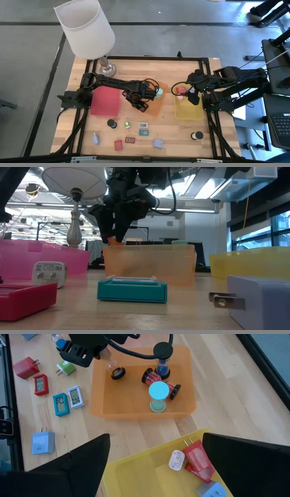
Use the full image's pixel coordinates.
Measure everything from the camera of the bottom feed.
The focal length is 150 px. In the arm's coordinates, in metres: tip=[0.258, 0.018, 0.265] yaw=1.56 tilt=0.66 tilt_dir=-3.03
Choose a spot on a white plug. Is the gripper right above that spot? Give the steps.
White plug: at (176, 460)
Going straight down, the gripper lands at: (158, 454)
Offset right in the image ≈ 0.039 m
Offset up in the image ≈ -0.016 m
Image right, in the arm's axes = (cos(yaw), sin(yaw)) = (cos(1.56), sin(1.56)) = (0.011, 1.000)
Image up, in the arm's axes = (-sin(yaw), cos(yaw)) = (-1.000, 0.011)
Move = offset right × image right + offset up × image up = 0.039 × (0.011, 1.000) + (-0.016) × (-1.000, 0.011) = (0.016, 0.039) m
New position = tip + move = (0.258, 0.018) + (0.016, 0.039) = (0.274, 0.057) m
Distance to move = √(0.016² + 0.039²) = 0.042 m
Lined up (within 0.02 m)? 0.042 ≥ 0.02, so no
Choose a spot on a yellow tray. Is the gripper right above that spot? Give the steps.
Yellow tray: at (135, 469)
Going straight down, the gripper lands at: (158, 454)
Offset right in the image ≈ -0.058 m
Offset up in the image ≈ -0.038 m
Image right, in the arm's axes = (cos(yaw), sin(yaw)) = (cos(1.56), sin(1.56)) = (0.011, 1.000)
Image up, in the arm's axes = (-sin(yaw), cos(yaw)) = (-1.000, 0.011)
Move = offset right × image right + offset up × image up = -0.058 × (0.011, 1.000) + (-0.038) × (-1.000, 0.011) = (0.037, -0.058) m
New position = tip + move = (0.258, 0.018) + (0.037, -0.058) = (0.295, -0.040) m
Distance to move = √(0.037² + (-0.058)²) = 0.069 m
Lined up (within 0.02 m)? 0.069 ≥ 0.02, so no
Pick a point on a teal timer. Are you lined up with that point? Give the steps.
Teal timer: at (158, 395)
Going straight down, the gripper lands at: (158, 454)
Offset right in the image ≈ 0.003 m
Offset up in the image ≈ 0.118 m
Image right, in the arm's axes = (cos(yaw), sin(yaw)) = (cos(1.56), sin(1.56)) = (0.011, 1.000)
Image up, in the arm's axes = (-sin(yaw), cos(yaw)) = (-1.000, 0.011)
Move = offset right × image right + offset up × image up = 0.003 × (0.011, 1.000) + 0.118 × (-1.000, 0.011) = (-0.118, 0.004) m
New position = tip + move = (0.258, 0.018) + (-0.118, 0.004) = (0.140, 0.022) m
Distance to move = √((-0.118)² + 0.004²) = 0.118 m
Lined up (within 0.02 m)? 0.118 ≥ 0.02, so no
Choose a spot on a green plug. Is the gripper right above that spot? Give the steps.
Green plug: at (67, 367)
Going straight down, the gripper lands at: (158, 454)
Offset right in the image ≈ -0.264 m
Offset up in the image ≈ 0.246 m
Image right, in the arm's axes = (cos(yaw), sin(yaw)) = (cos(1.56), sin(1.56)) = (0.011, 1.000)
Image up, in the arm's axes = (-sin(yaw), cos(yaw)) = (-1.000, 0.011)
Move = offset right × image right + offset up × image up = -0.264 × (0.011, 1.000) + 0.246 × (-1.000, 0.011) = (-0.249, -0.261) m
New position = tip + move = (0.258, 0.018) + (-0.249, -0.261) = (0.009, -0.243) m
Distance to move = √((-0.249)² + (-0.261)²) = 0.361 m
Lined up (within 0.02 m)? 0.361 ≥ 0.02, so no
